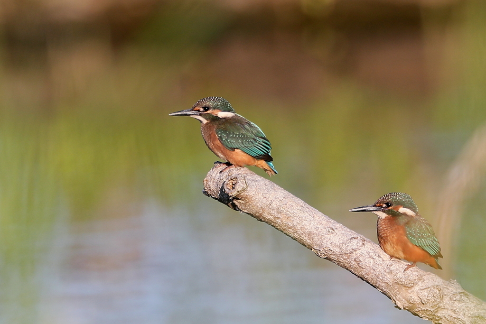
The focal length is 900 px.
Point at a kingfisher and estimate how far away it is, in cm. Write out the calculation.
Position in the image: (231, 134)
Edge pixels: (194, 104), (276, 171)
Apparent span = √((276 - 194)² + (171 - 104)²) = 106 px
Actual span ≈ 12.8 cm
Depth = focal length · actual span / apparent span = 900 · 12.8 / 106 = 108.7 cm
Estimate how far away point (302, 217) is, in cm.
73.1
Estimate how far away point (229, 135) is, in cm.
107.4
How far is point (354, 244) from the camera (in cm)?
71.5
